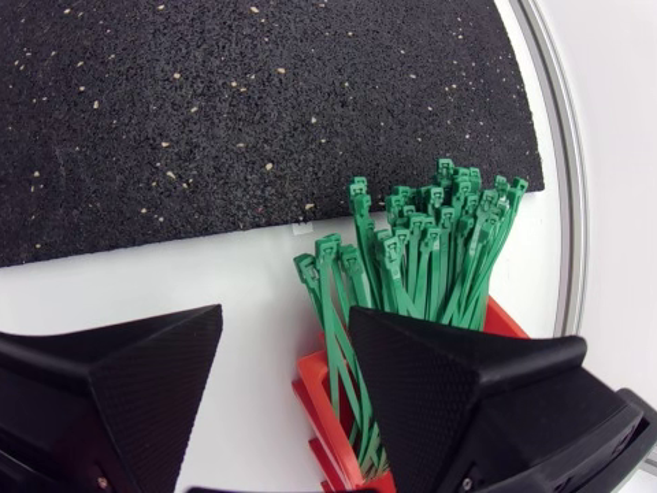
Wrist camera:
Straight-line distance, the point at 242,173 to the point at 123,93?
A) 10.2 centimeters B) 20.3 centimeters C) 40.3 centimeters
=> A) 10.2 centimeters
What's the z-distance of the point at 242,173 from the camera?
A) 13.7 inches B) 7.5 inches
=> B) 7.5 inches
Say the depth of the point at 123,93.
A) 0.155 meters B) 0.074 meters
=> A) 0.155 meters
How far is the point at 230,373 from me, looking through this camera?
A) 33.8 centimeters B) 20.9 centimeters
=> B) 20.9 centimeters
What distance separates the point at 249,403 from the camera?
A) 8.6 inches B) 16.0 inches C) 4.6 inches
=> A) 8.6 inches
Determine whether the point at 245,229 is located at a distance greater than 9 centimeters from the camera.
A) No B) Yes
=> B) Yes
